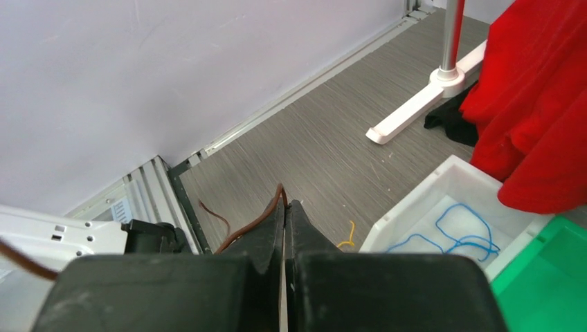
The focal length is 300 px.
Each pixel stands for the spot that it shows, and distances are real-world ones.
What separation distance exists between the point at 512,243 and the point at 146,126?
2.062 feet

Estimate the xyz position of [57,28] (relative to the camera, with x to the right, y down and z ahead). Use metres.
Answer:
(-0.347, -0.211, 0.441)

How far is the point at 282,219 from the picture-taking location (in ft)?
0.37

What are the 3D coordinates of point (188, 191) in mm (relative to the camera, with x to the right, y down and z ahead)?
(-197, 43, 582)

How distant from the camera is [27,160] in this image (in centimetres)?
53.4

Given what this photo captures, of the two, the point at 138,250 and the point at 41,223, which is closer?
the point at 41,223

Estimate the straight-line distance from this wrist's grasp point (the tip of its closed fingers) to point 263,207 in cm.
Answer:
36.7

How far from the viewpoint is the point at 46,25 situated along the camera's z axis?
435mm

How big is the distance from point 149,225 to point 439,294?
1.306 feet

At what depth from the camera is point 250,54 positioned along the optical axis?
2.049ft

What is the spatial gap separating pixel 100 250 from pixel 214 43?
421mm

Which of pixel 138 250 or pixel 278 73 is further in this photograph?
pixel 278 73

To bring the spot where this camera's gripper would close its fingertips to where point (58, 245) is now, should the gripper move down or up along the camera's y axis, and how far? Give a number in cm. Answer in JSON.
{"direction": "down", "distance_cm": 5.8}

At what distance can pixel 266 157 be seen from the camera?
0.57 metres

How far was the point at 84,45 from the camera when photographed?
1.547ft

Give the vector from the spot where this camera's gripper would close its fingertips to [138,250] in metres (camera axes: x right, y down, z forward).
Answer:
(-0.176, 0.077, 0.202)

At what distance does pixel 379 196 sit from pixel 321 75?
1.195 ft

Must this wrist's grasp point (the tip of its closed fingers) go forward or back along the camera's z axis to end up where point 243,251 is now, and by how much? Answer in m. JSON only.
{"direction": "back", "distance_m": 0.067}

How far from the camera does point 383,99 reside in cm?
57.6

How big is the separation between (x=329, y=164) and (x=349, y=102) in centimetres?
15.1

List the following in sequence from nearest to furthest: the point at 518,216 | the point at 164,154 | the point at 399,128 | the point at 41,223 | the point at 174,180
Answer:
1. the point at 41,223
2. the point at 518,216
3. the point at 399,128
4. the point at 174,180
5. the point at 164,154

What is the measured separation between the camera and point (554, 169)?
0.25m

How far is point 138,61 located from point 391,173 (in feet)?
1.56

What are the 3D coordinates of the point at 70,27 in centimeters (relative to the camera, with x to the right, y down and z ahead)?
(-33.3, -21.6, 44.9)

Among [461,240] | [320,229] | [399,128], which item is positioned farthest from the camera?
[399,128]

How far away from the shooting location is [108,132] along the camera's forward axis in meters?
0.58

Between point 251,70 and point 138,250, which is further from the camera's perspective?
point 251,70
